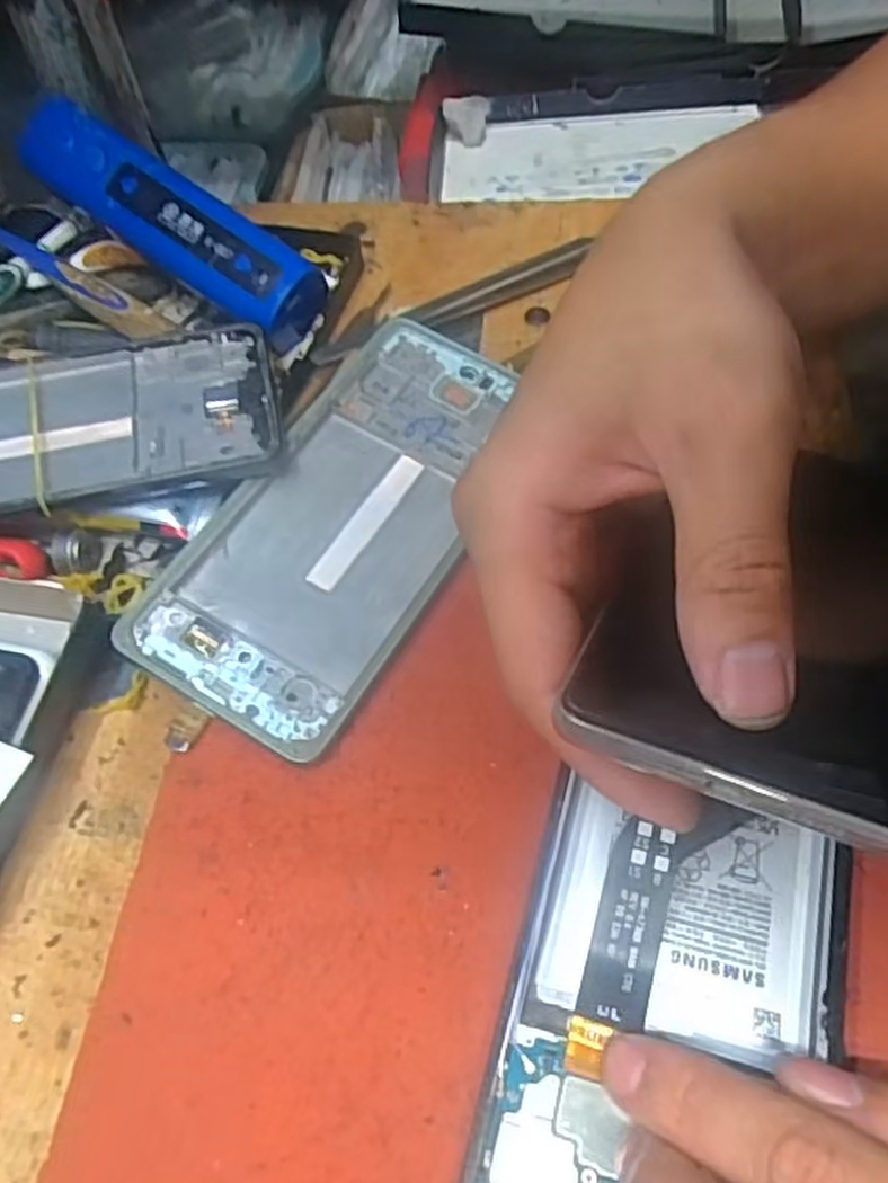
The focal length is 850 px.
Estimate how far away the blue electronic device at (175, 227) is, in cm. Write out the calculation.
Endpoints: (29, 116), (316, 324)
Physical size ≈ 14.1 cm
Apparent size = √((316 - 29)² + (324 - 116)²) = 354 px
Depth = focal length · physical size / apparent size = 850 · 14.1 / 354 = 33.9 cm
